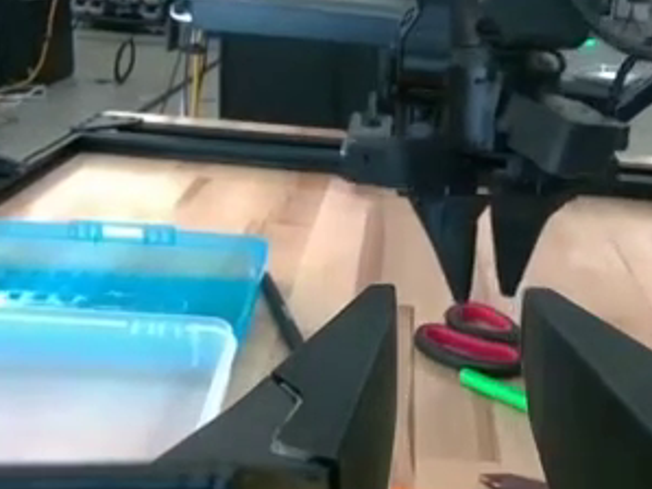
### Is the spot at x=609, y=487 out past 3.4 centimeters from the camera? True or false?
True

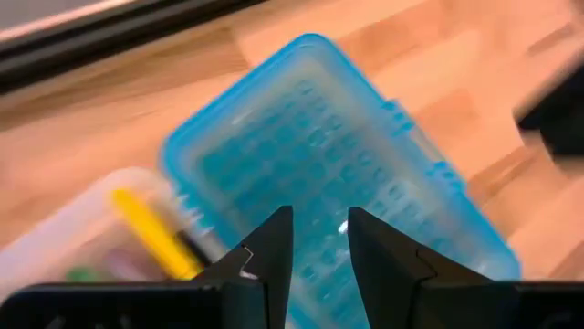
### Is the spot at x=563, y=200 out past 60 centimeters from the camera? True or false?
False

